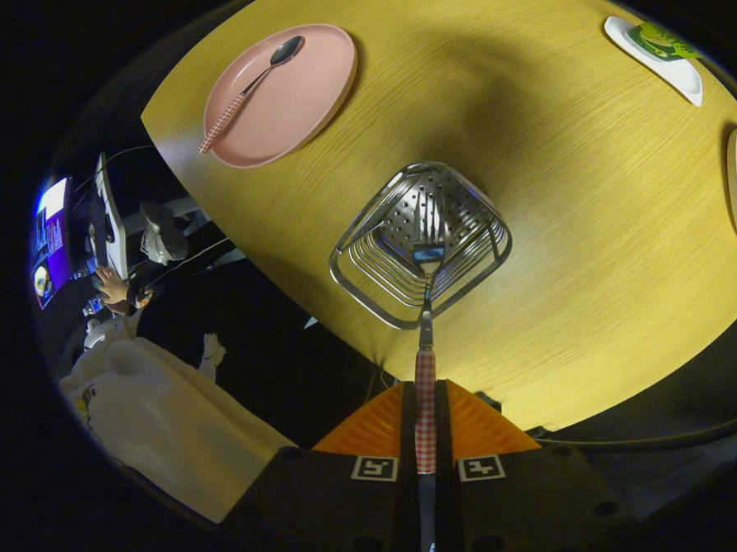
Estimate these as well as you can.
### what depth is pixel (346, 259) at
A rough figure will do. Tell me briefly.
0.27 metres.

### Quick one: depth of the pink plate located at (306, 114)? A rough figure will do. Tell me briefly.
It's 0.21 metres away.

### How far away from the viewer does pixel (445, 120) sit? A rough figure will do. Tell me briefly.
The depth is 0.18 metres.

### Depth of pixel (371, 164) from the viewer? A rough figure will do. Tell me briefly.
Close to 0.22 metres.

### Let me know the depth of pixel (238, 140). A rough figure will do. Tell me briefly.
Pixel (238, 140) sits about 0.25 metres away.

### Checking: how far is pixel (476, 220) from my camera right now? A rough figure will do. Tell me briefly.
Pixel (476, 220) sits about 0.19 metres away.

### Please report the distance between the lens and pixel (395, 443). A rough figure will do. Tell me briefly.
About 0.08 metres.

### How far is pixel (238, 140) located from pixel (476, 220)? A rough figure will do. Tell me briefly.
About 0.27 metres apart.

